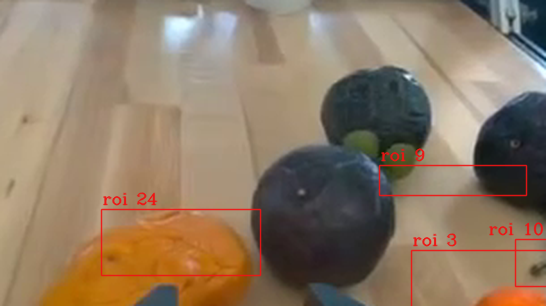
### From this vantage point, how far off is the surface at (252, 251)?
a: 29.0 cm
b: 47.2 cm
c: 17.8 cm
a: 29.0 cm

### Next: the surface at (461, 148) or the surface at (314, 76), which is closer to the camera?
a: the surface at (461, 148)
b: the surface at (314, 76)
a: the surface at (461, 148)

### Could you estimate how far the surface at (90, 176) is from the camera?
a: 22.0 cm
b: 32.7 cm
b: 32.7 cm

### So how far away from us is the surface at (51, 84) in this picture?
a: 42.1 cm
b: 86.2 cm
a: 42.1 cm

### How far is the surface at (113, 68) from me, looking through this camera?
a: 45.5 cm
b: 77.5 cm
a: 45.5 cm

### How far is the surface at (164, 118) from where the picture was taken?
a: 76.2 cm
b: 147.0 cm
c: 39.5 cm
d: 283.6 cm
c: 39.5 cm

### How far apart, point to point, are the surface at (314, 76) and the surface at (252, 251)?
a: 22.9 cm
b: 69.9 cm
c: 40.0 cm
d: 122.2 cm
a: 22.9 cm

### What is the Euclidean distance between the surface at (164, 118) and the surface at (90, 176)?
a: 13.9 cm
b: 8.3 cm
b: 8.3 cm

